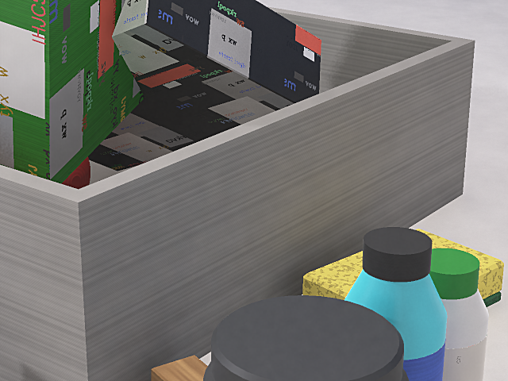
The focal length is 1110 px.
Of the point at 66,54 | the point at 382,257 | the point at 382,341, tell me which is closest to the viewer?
the point at 382,341

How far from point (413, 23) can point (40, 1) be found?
888 millimetres

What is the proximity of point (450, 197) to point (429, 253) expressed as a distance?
14.21 inches

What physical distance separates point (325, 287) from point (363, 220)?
10.1 centimetres

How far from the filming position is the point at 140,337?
0.566 m

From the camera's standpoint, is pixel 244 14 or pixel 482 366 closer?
pixel 482 366

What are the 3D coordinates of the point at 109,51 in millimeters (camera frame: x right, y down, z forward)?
(-86, -83, 661)

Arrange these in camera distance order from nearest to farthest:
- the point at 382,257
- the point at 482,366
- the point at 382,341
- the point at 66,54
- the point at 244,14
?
the point at 382,341 < the point at 382,257 < the point at 482,366 < the point at 66,54 < the point at 244,14

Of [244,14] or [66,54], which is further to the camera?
[244,14]

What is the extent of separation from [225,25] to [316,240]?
0.477 feet

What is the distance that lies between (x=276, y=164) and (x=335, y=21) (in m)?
0.260

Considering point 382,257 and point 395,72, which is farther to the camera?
point 395,72

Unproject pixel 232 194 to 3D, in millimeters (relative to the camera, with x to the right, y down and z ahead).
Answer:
(-12, 2, 603)

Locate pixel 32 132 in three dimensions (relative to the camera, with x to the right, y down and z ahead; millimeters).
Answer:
(-125, -33, 627)

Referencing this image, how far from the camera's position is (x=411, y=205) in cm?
78.2

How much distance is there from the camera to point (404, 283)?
0.477 meters

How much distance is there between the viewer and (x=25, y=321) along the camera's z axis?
0.558 m

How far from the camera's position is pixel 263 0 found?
1524 millimetres

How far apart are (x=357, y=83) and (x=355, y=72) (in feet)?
0.552

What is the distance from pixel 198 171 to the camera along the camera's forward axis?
574 mm

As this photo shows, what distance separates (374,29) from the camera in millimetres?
840

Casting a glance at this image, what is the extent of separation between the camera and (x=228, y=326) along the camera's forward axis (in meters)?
0.449

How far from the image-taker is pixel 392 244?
48.1cm
